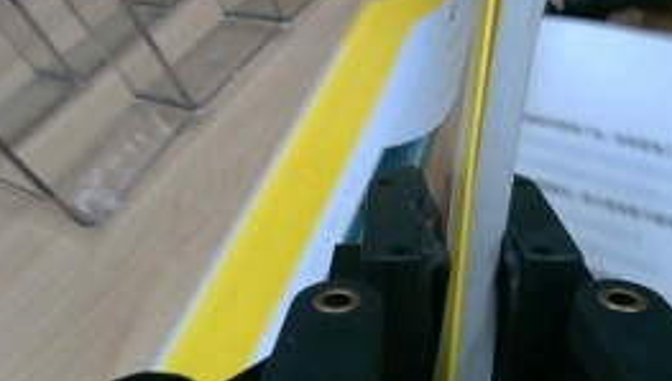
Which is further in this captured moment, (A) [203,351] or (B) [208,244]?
(B) [208,244]

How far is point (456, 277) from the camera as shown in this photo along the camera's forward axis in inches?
3.38

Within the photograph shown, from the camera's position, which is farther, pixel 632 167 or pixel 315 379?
pixel 632 167

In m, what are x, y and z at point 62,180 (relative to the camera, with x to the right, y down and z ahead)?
(-0.137, -0.004, 0.303)

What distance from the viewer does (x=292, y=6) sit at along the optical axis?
0.360 metres

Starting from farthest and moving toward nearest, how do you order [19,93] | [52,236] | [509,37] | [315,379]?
[19,93]
[52,236]
[509,37]
[315,379]

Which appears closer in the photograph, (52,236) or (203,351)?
(203,351)

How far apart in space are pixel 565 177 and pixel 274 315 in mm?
117

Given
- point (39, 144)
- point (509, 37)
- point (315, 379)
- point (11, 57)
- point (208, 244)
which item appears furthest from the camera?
point (11, 57)

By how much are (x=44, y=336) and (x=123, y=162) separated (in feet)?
0.315

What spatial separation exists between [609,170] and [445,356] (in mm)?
103

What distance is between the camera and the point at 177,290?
235mm

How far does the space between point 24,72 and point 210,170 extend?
187 mm

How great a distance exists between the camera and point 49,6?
0.447 meters

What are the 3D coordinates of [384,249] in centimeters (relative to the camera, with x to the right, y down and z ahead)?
(0.8, 0.9, 8.5)

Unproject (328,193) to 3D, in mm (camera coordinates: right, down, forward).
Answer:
(-2, 1, 242)

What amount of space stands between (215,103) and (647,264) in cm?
23.6

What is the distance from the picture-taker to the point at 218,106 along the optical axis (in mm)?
312

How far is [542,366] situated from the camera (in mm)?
81

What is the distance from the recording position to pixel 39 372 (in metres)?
0.226

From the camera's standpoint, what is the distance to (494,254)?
3.45 inches

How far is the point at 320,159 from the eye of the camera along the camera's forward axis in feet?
0.842

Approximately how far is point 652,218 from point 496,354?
0.090 metres
